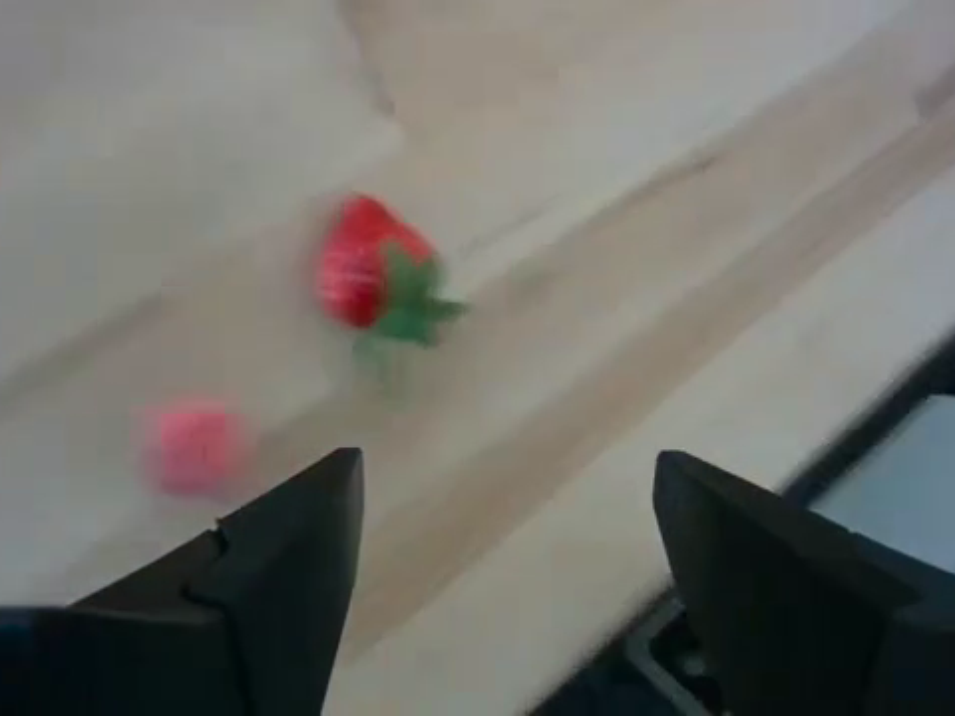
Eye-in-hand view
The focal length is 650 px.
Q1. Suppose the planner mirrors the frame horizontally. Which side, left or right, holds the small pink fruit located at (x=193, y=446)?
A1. right

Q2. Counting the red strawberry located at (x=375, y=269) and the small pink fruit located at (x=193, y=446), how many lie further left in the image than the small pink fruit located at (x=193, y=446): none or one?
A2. none

